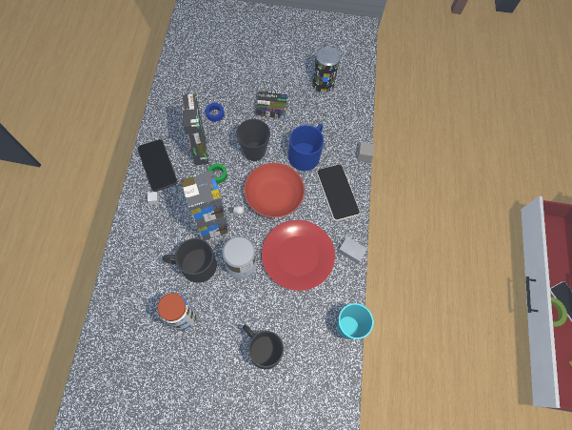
Q1. please estimate depth for the cube located at (365, 152)
Options: 202.9 inches | 96.1 inches | 45.5 inches | 428.4 inches
A1. 45.5 inches

Q2. The plate located at (298, 255): less than 30 inches from camera?
Options: No | Yes
A2. No

Q3. how far away is the spot at pixel (360, 4) from the camera in this shot
Options: 85.7 inches | 53.4 inches
A3. 53.4 inches

Q4. Now determine: the cup located at (253, 137) or the can located at (239, 256), which is farther from the camera?
Options: the cup | the can
A4. the cup

